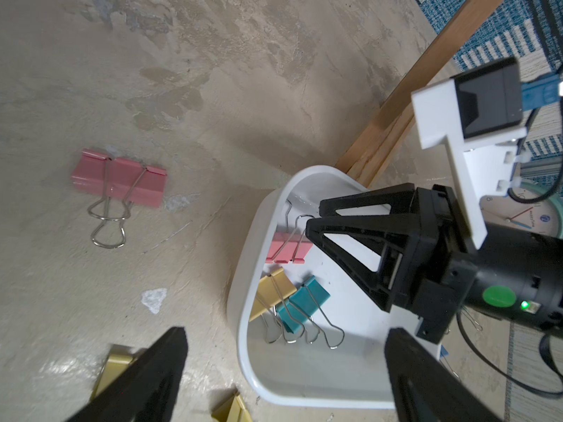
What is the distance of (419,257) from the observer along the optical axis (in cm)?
13.5

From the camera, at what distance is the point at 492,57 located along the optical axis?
1.462 ft

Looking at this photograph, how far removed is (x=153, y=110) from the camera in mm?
184

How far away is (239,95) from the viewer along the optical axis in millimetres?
219

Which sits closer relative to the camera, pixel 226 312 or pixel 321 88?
pixel 226 312

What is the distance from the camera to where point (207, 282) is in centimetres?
19.8

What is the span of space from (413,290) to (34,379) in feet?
0.756

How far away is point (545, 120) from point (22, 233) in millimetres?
876

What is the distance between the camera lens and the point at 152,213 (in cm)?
18.1

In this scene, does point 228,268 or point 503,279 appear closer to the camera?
point 503,279

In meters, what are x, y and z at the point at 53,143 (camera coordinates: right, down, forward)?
(-0.146, -0.040, 0.155)

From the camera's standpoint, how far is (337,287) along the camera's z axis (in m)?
0.265

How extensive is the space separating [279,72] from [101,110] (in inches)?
6.30

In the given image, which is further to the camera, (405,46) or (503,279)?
(405,46)

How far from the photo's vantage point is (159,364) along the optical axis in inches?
3.10

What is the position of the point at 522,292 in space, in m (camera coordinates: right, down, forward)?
(0.134, 0.043, 0.128)

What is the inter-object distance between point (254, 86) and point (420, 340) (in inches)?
10.65

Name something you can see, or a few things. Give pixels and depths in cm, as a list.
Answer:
- pink clip (119,182): 15.9 cm
